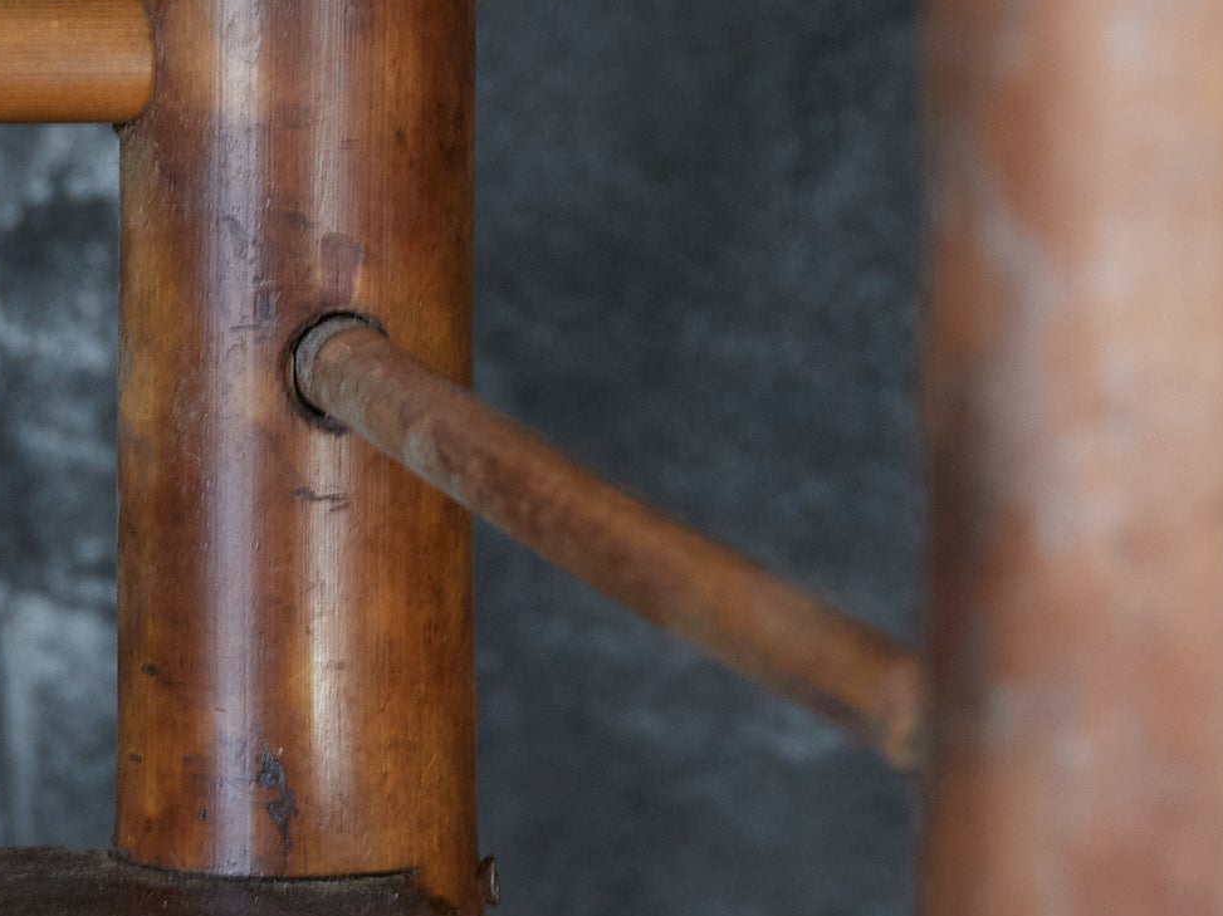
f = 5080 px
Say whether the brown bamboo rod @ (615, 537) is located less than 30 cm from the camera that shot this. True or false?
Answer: False
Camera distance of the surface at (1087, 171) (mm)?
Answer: Roughly 407 mm
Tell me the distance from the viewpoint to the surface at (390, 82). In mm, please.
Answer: Roughly 646 mm
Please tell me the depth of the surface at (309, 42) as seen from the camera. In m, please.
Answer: Roughly 0.640 m
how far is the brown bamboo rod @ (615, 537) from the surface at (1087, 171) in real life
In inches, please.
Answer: Roughly 4.2 in
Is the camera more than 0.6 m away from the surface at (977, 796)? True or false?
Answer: False
